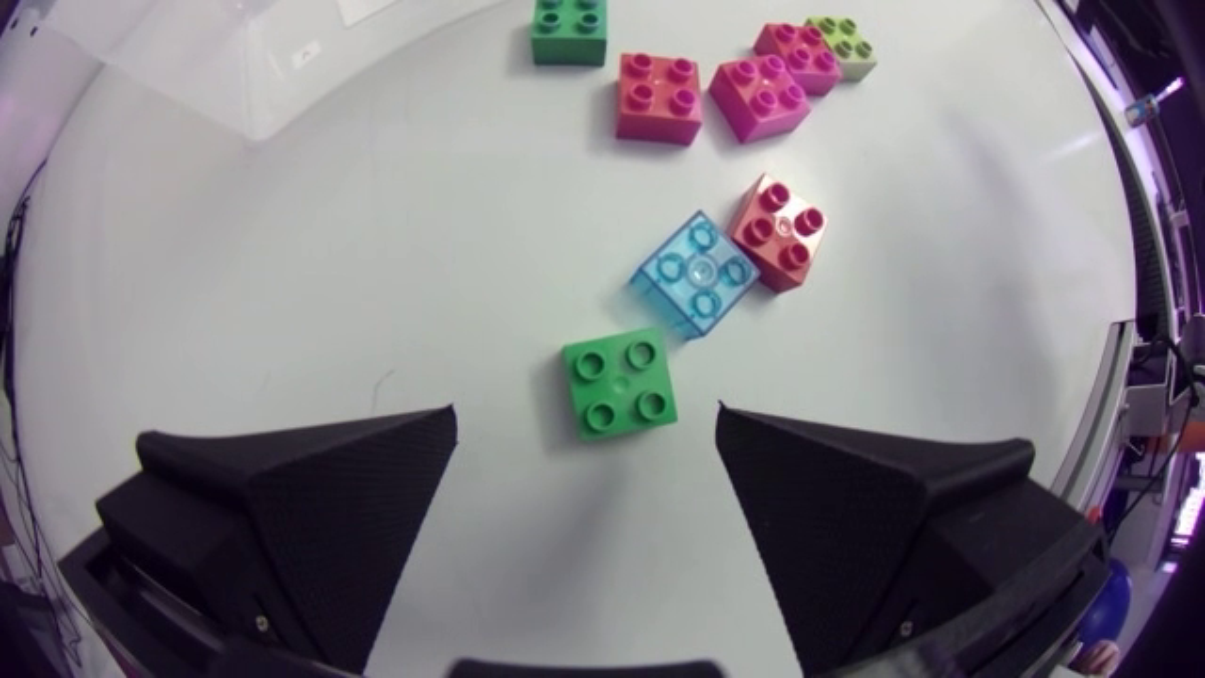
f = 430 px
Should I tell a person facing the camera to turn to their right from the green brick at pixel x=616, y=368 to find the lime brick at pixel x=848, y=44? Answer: no
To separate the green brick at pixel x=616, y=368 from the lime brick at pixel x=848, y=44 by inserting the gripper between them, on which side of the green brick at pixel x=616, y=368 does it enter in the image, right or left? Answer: right
